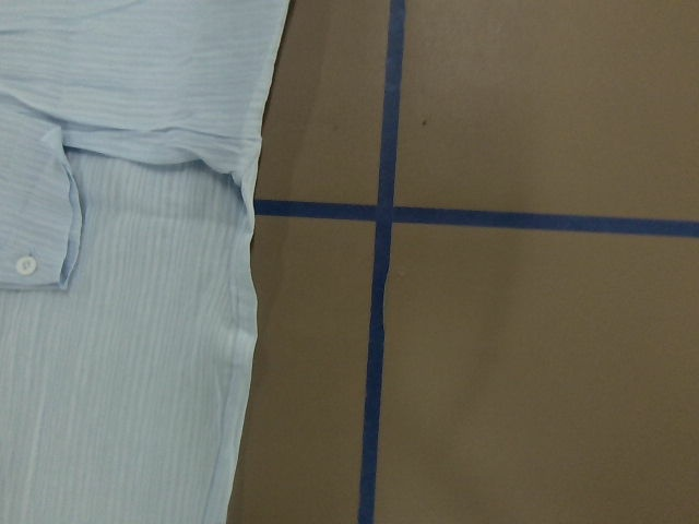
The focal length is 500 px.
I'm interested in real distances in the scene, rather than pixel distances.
Straight-line distance, the point at 404,218 to the point at 329,52: 0.113 m.
The distance between the camera and the point at 632,281 comes out to 0.299 m.
From the viewpoint of this photo, the point at 521,480 is 0.302 m away.
From the viewpoint of this photo, the point at 397,423 is 0.307 m away.
The estimated depth of the point at 329,52 from the camera is 0.312 m.
From the lens, the point at 468,310 is about 0.305 m away.
In this image, the depth of the point at 611,205 is roughly 0.300 m.
